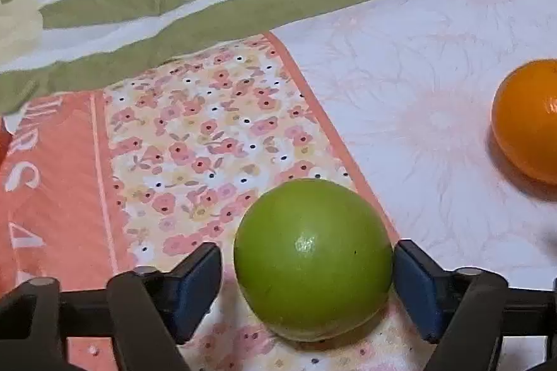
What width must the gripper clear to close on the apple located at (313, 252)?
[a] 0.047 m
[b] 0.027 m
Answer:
[a]
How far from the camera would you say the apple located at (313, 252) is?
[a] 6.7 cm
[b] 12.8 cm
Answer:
[b]
